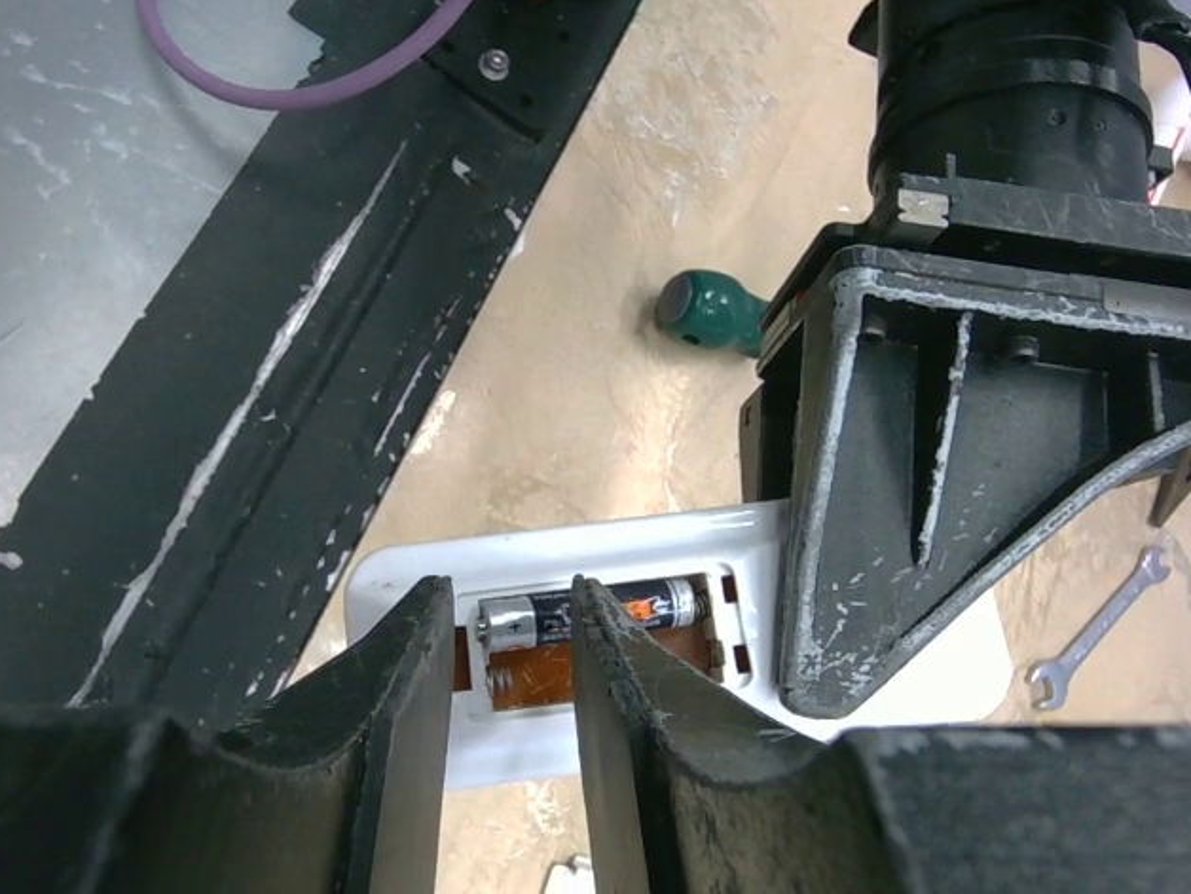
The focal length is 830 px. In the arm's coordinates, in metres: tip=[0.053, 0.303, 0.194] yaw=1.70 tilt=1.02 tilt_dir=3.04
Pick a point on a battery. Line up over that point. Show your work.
Battery: pixel (522, 623)
Going straight down, the gripper lands at: (492, 595)
Offset right in the image ≈ 0.005 m
Offset up in the image ≈ -0.006 m
Image right, in the arm's axes = (cos(yaw), sin(yaw)) = (cos(1.70), sin(1.70)) = (-0.129, 0.992)
Image up, in the arm's axes = (-sin(yaw), cos(yaw)) = (-0.992, -0.129)
Move = offset right · image right + offset up · image up = 0.005 · (-0.129, 0.992) + (-0.006) · (-0.992, -0.129) = (0.005, 0.006) m
New position = tip + move = (0.053, 0.303) + (0.005, 0.006) = (0.058, 0.309) m
Distance to move = √(0.005² + 0.006²) = 0.008 m
Lined up before the move (within 0.02 m)? 0.008 < 0.02, so yes
